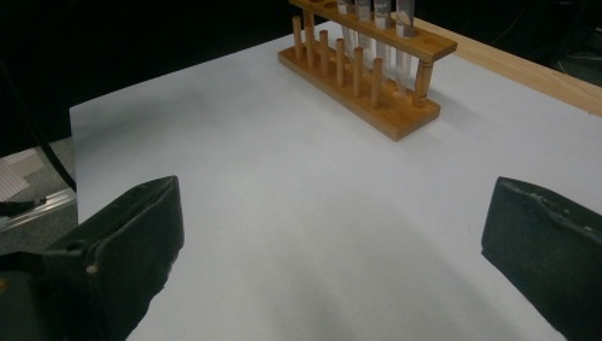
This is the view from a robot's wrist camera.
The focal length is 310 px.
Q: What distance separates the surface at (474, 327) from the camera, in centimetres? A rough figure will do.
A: Depth: 20 centimetres.
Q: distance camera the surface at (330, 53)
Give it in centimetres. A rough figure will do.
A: Approximately 43 centimetres.
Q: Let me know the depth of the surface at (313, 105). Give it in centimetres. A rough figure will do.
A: I'd estimate 38 centimetres.
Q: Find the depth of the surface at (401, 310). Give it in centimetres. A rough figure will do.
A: Estimated at 21 centimetres.
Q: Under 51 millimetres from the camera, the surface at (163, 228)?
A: No
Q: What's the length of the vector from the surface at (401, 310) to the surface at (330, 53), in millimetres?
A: Roughly 343 millimetres.
